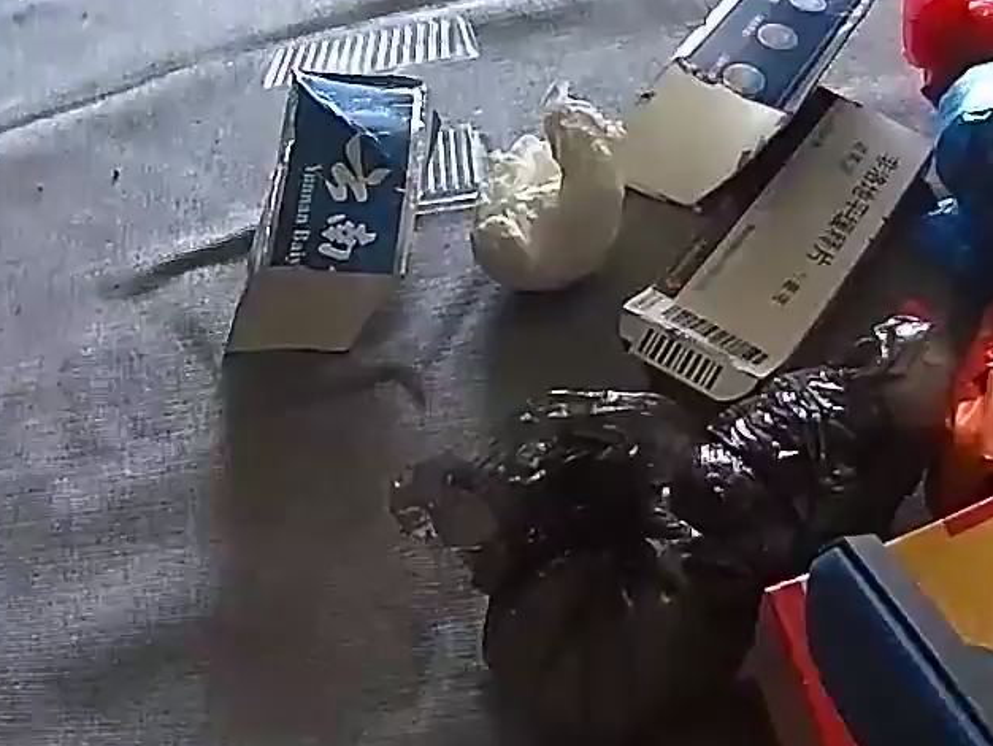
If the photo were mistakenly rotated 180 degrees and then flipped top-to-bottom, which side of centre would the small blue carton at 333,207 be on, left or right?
right
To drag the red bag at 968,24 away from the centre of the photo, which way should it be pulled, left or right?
right
